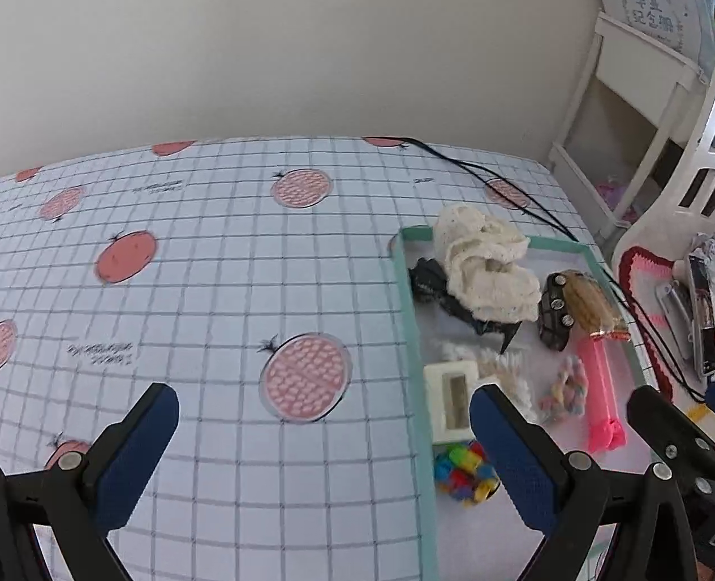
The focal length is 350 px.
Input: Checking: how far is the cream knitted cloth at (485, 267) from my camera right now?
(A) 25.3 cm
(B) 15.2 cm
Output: A
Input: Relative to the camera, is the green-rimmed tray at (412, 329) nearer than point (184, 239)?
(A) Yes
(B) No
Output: A
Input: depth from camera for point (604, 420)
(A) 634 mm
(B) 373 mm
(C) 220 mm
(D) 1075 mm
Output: C
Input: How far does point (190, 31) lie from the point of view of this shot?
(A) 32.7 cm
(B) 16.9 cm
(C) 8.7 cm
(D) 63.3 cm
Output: A
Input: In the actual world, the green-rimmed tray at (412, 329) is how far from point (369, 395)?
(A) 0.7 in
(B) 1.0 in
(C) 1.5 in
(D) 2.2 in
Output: D
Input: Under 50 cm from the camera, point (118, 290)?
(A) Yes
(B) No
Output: A
